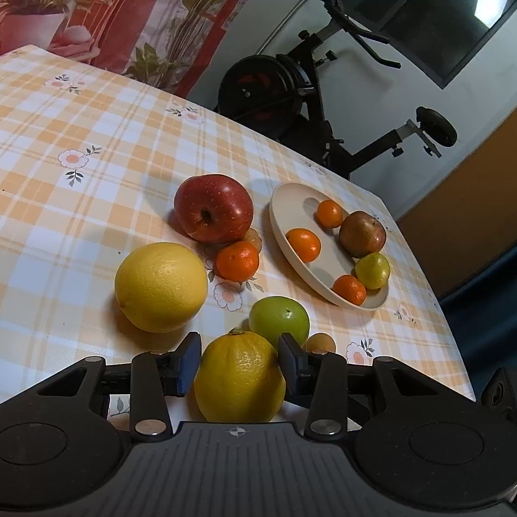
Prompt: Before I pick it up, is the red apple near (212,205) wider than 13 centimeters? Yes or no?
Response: no

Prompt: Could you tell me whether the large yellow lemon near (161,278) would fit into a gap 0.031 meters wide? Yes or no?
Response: no

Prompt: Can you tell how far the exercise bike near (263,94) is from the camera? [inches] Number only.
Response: 48.8

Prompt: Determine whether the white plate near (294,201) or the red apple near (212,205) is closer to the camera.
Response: red apple

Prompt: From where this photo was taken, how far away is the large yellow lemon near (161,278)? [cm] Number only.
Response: 16.0

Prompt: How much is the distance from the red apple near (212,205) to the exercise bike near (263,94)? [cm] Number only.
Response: 128.9

